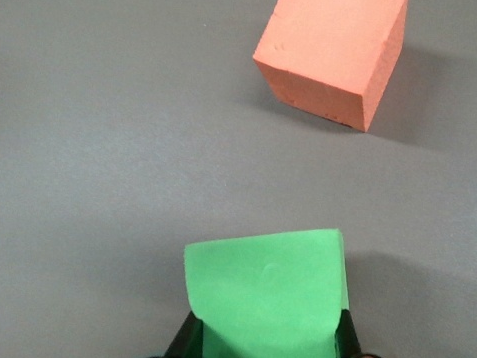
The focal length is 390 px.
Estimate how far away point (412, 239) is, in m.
0.222
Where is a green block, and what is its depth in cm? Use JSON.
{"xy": [267, 295], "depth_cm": 13.7}
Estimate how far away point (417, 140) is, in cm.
23.0
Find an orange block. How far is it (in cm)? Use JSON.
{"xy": [329, 46], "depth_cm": 18.7}
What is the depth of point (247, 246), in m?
0.140
